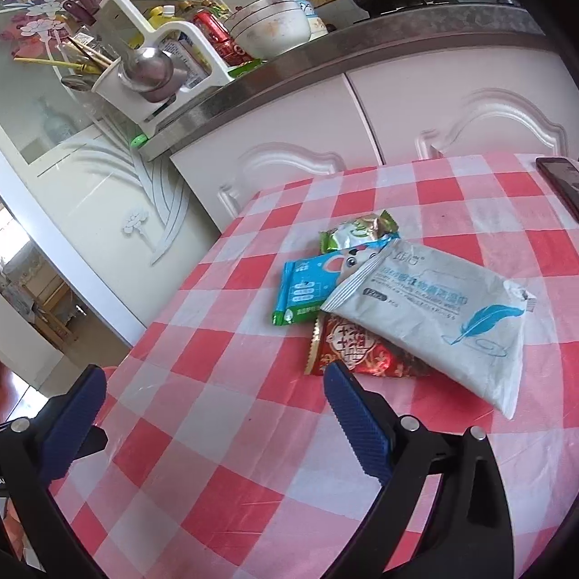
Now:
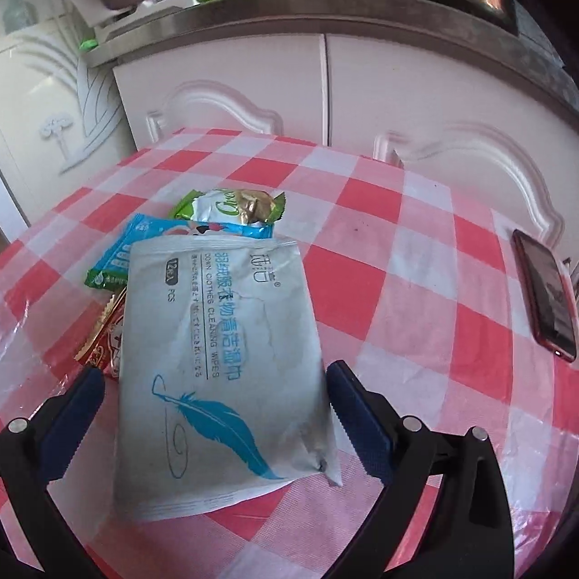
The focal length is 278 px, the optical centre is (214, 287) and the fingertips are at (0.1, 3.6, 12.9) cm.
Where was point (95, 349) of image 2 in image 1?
[323, 358]
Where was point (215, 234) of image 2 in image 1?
[364, 252]
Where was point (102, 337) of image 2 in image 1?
[324, 348]
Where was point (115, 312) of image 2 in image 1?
[326, 329]
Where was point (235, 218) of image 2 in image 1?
[367, 238]
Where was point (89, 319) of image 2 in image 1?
[293, 349]
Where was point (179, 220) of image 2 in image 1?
[330, 253]
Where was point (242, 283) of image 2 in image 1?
[411, 270]
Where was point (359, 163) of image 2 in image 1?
[415, 168]
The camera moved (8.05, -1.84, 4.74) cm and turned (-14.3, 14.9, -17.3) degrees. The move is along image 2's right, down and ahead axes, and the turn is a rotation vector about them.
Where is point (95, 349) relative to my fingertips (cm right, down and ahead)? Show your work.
Match in image 1: (323, 358)
Lens distortion: too large to triangulate
Depth ≈ 14.2 cm
Right of the camera ≈ -6.6 cm
Down from the camera ≈ 3.4 cm
From the fingertips = (right, down, depth) − fingertips = (-6.6, 3.4, 14.2) − (0.1, 3.6, 12.9) = (-6.7, -0.2, 1.3) cm
Between the fingers? no
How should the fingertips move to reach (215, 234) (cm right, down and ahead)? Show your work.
Match in image 1: (364, 252)
Lens distortion: too large to triangulate
Depth ≈ 17.4 cm
Right of the camera = (x − centre x) × depth / focal length = (215 − 214) × 17.4 / 278 = 0.1 cm
Down from the camera = (y − centre y) × depth / focal length = (234 − 287) × 17.4 / 278 = -3.3 cm
From the fingertips = (right, down, depth) − fingertips = (0.1, -3.3, 17.4) − (0.1, 3.6, 12.9) = (0.0, -6.9, 4.5) cm
Between the fingers? no
